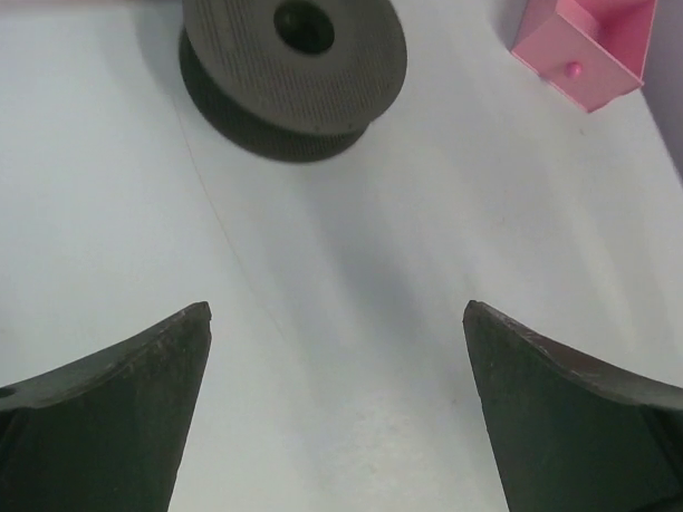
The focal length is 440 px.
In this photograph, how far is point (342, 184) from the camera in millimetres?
432

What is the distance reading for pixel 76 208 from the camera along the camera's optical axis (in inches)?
13.19

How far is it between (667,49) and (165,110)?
761 mm

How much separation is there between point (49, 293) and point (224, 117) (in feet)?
0.667

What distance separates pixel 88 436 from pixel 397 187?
1.332ft

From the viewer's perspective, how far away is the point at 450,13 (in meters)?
0.540

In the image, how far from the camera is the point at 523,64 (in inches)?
22.62

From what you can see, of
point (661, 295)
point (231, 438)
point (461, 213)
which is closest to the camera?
point (231, 438)

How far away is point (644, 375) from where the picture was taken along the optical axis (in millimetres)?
545

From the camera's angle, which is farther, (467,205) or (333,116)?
(467,205)

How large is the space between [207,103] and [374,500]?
383mm

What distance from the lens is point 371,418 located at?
393 millimetres

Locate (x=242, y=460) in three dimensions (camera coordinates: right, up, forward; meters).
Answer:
(-0.079, -0.163, 0.344)

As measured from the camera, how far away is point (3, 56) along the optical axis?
1.104 feet

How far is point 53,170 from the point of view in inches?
13.14

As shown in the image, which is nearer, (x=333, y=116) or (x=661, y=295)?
(x=333, y=116)

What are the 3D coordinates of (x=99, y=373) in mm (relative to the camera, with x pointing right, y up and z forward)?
(-48, -23, 86)

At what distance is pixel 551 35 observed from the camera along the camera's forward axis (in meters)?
0.531

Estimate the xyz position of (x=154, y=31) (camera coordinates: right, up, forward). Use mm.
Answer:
(-167, 201, 388)

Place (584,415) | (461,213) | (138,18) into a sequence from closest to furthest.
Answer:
(584,415) < (138,18) < (461,213)

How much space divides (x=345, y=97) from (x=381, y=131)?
0.317ft

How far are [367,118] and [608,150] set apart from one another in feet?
1.385

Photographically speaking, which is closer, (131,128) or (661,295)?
(131,128)
